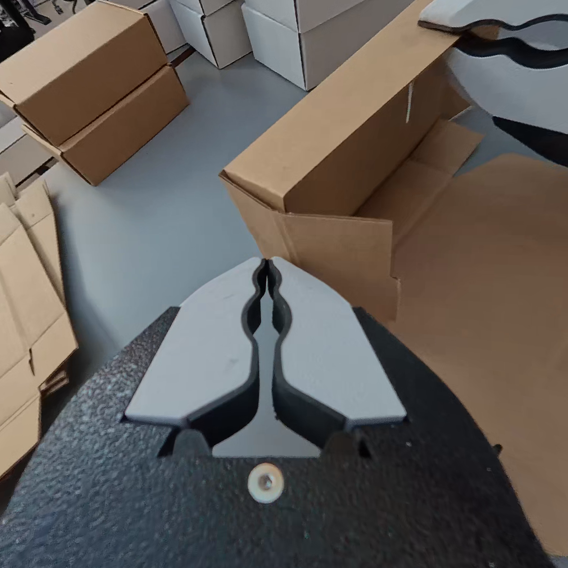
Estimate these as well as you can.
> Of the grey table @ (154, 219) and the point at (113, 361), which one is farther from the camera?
Between the point at (113, 361) and the grey table @ (154, 219), the one lying at greater depth is the grey table @ (154, 219).
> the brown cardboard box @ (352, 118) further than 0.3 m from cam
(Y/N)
N.
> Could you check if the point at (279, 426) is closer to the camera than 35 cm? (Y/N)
Y.
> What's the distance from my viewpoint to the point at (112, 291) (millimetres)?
The point at (112, 291) lies at roughly 236 mm from the camera.
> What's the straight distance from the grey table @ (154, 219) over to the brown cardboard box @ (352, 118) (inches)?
The actual distance between the grey table @ (154, 219) and the brown cardboard box @ (352, 118) is close to 8.2 in.
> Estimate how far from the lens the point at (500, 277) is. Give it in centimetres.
The estimated depth of the point at (500, 277) from the camera is 18.6 cm.
